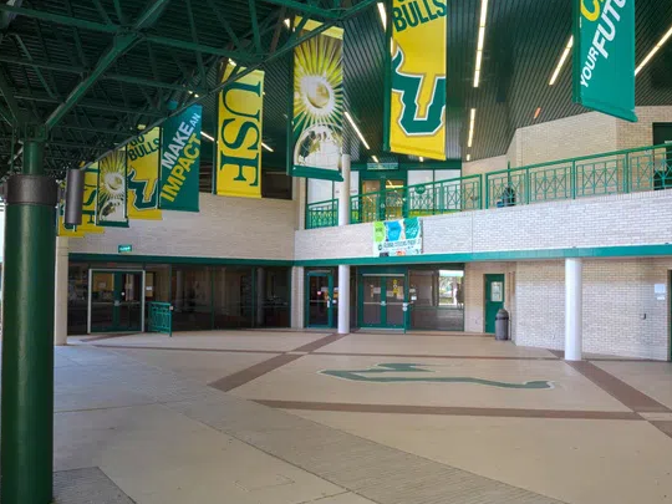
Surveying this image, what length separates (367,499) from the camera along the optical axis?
5.55 meters

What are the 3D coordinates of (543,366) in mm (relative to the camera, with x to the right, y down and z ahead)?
(4769, 2635, 14052)

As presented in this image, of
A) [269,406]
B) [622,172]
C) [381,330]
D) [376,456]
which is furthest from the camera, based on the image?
[381,330]

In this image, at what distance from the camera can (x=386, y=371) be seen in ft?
44.0

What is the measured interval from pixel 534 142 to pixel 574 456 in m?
13.8

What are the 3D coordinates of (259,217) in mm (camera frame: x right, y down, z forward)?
(-3038, -1385, 24748)

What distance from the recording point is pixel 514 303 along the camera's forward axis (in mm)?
20600

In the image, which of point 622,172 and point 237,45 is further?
point 622,172

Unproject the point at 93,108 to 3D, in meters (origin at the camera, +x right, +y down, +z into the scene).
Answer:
(-4.06, -2.40, 10.53)

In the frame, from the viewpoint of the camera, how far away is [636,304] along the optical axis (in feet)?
52.4

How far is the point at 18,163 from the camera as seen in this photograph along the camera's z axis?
1352 centimetres

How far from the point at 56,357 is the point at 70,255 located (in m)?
6.77

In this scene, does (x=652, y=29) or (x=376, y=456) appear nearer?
(x=376, y=456)

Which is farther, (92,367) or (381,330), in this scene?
(381,330)

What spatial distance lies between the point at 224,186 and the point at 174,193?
1.92 metres

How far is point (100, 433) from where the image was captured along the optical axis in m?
7.93

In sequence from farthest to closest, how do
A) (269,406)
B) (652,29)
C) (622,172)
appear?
(622,172), (652,29), (269,406)

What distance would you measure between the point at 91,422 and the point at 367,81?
10.6 m

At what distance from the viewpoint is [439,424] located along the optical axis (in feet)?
27.6

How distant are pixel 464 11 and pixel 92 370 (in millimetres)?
10445

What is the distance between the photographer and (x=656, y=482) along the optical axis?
5.98m

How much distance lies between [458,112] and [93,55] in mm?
11916

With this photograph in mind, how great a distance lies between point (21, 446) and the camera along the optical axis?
17.5 feet
